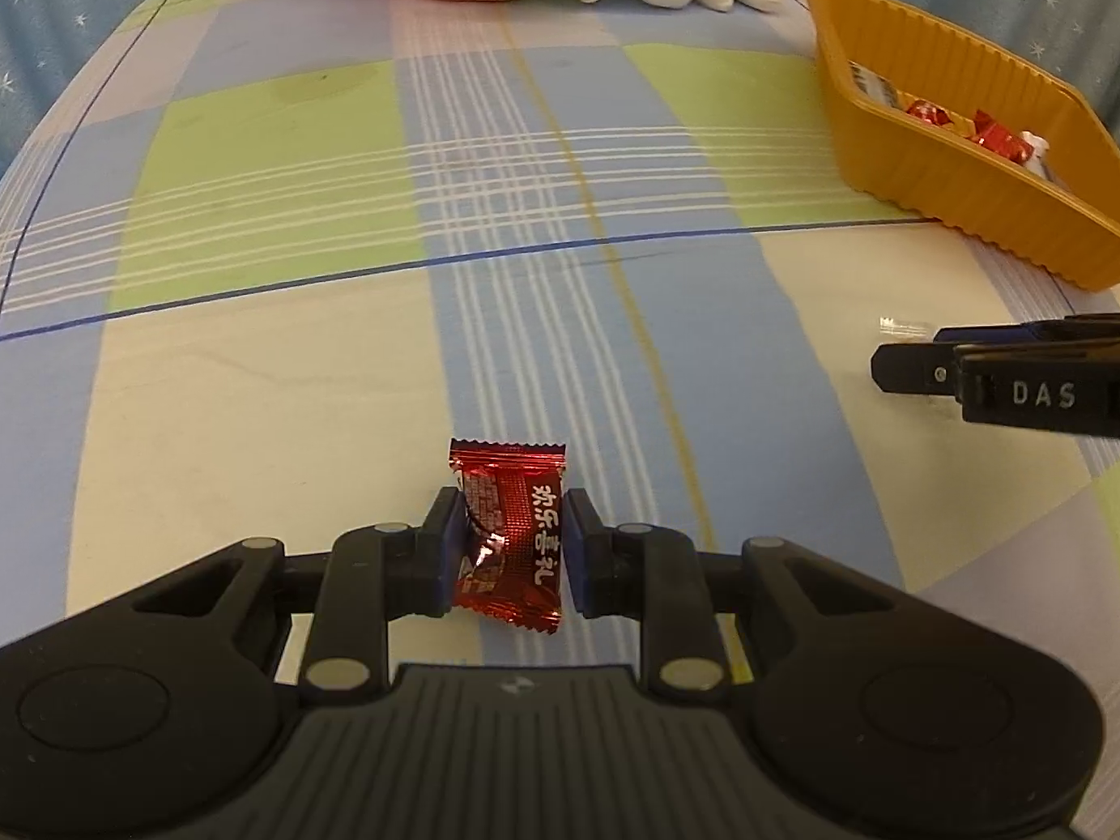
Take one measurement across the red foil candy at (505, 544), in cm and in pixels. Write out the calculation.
True span ~ 4.8 cm
Opposite edges: (503, 621), (508, 443)
Span in pixels = sqrt((508 - 503)**2 + (621 - 443)**2) = 178 px
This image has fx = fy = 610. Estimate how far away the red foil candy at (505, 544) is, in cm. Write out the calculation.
Distance = focal length * true span / span in pixels = 610 * 4.8 / 178 = 16.4 cm
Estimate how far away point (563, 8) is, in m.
0.389
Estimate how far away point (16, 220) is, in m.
0.261
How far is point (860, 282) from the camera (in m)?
0.251
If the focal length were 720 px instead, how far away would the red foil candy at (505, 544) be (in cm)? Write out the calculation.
Distance = focal length * true span / span in pixels = 720 * 4.8 / 178 = 19.4 cm
